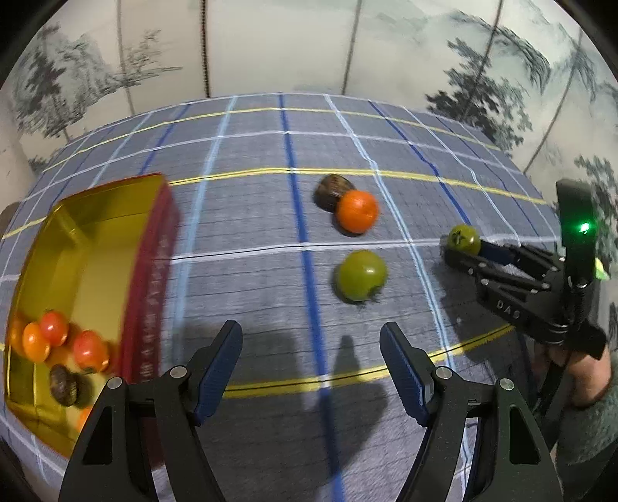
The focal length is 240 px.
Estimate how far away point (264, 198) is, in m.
0.23
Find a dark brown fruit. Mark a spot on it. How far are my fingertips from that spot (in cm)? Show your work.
Where the fingertips would meet: pixel (309, 322), depth ≈ 13.1 cm
Dark brown fruit: pixel (330, 190), depth ≈ 21.3 cm
Ahead = object depth - fingertip depth = 21.3 - 13.1 = 8.2 cm
Right of the fingertips ≈ 2.0 cm
Down from the fingertips ≈ -10.0 cm
Distance = √(ahead² + right² + down²) = √(8.2² + 2.0² + (-10.0)²) = 13.1 cm
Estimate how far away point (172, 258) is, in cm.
18.0
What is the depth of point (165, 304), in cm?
15.8
